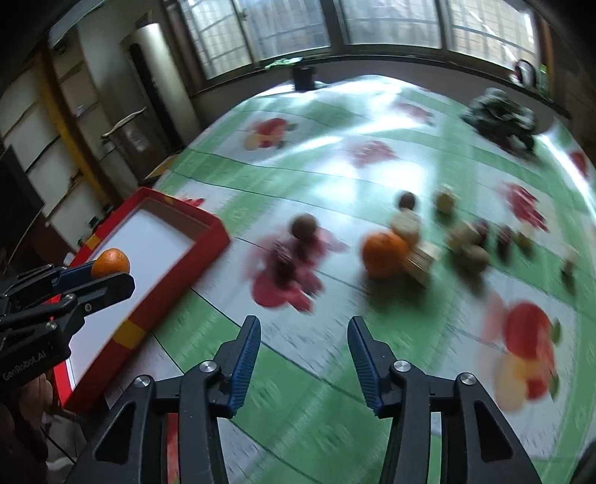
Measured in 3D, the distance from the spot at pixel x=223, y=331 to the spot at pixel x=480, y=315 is 8 inches.
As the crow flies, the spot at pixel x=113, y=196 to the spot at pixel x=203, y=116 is 42 inches.
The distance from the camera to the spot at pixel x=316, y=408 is 5 inches.
